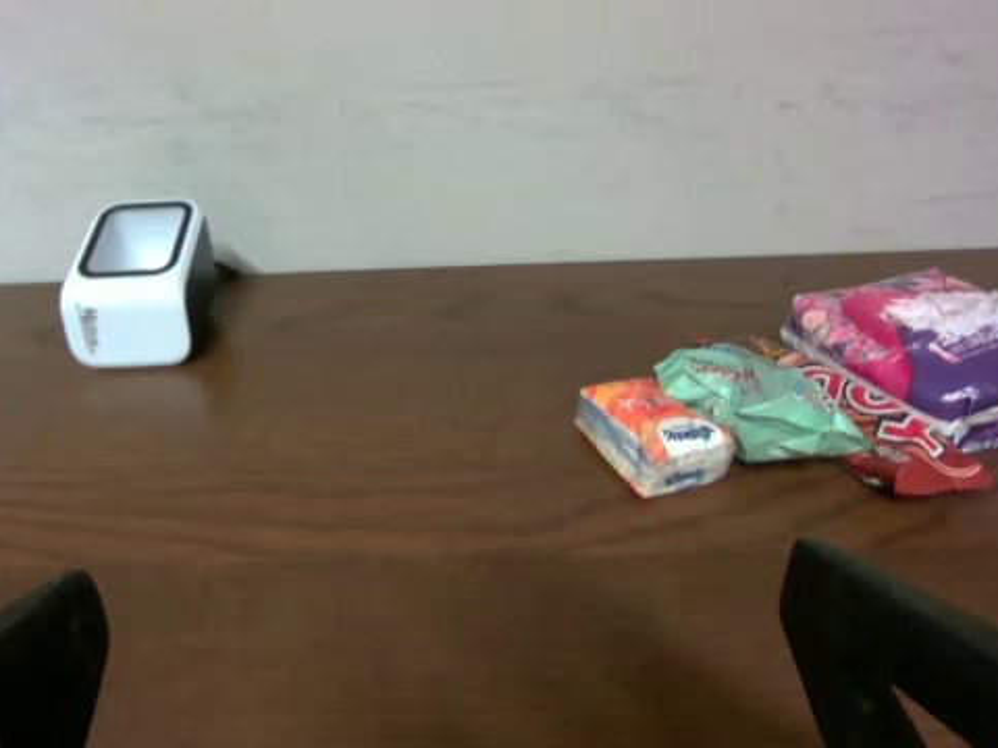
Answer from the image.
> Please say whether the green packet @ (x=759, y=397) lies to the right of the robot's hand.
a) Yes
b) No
a
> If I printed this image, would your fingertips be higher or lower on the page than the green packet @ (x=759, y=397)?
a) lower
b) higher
a
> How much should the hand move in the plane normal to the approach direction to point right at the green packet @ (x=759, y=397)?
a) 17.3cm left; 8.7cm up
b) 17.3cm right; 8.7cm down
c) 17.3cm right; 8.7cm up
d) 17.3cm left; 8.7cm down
b
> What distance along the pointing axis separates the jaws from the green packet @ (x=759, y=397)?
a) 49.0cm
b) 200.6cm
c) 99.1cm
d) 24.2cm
d
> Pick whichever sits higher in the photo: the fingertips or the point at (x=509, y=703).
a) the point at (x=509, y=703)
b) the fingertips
b
